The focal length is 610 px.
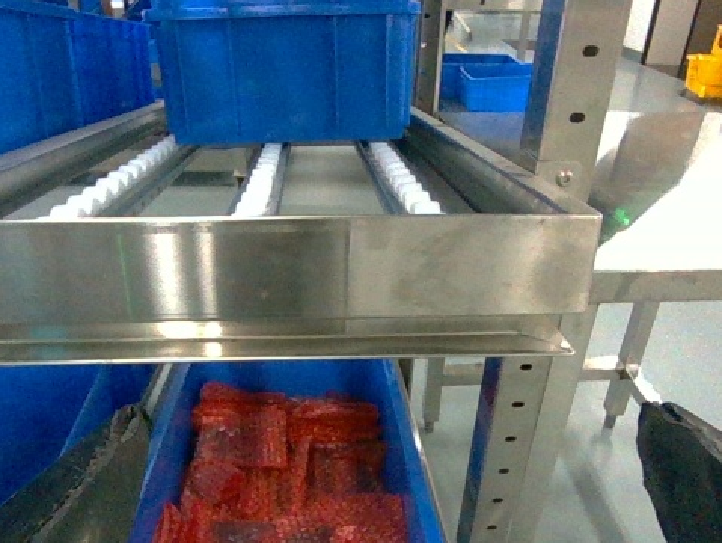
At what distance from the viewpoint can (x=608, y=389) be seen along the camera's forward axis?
1551 mm

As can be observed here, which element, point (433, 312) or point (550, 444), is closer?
point (433, 312)

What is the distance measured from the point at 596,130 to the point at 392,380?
552mm

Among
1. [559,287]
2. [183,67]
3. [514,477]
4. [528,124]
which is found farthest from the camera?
[183,67]

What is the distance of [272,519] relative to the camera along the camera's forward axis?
0.772 m

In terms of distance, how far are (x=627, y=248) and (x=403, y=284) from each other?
0.378 m

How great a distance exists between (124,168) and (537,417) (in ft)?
1.690

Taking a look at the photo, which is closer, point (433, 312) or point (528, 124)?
point (433, 312)

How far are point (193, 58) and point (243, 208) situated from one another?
0.382 metres

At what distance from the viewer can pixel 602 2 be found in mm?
450

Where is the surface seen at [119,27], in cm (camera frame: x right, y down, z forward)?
(-39.2, -39.6, 98.2)

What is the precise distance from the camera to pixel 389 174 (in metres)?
0.645

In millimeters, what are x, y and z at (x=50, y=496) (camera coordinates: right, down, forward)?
(-39, 28, 72)

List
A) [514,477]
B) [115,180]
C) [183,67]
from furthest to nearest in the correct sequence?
[183,67]
[514,477]
[115,180]

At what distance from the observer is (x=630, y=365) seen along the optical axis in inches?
57.10

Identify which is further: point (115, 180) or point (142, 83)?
point (142, 83)

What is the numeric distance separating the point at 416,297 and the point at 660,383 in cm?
157.8

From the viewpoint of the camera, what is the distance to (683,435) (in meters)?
0.093

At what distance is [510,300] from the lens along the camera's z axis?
1.312 feet

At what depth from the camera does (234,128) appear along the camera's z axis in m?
0.830

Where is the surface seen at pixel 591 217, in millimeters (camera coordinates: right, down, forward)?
(143, -33, 385)

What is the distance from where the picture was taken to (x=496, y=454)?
2.195ft

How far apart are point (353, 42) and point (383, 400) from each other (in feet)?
1.729
